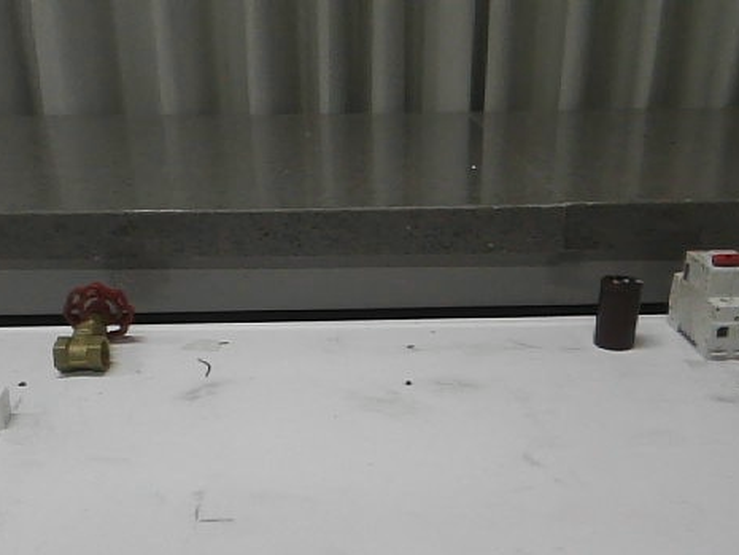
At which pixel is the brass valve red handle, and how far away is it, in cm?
(94, 307), 60.0 cm
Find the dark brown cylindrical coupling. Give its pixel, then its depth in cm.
(617, 314), 57.8 cm
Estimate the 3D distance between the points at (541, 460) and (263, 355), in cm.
24.2
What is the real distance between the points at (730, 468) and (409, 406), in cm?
19.5
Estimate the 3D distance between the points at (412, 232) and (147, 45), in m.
0.843
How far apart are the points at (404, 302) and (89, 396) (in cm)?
27.0
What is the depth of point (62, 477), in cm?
44.4
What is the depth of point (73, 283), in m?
0.655
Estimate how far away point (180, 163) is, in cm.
124.4
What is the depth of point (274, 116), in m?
1.217
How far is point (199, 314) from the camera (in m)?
0.665
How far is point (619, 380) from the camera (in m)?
0.547
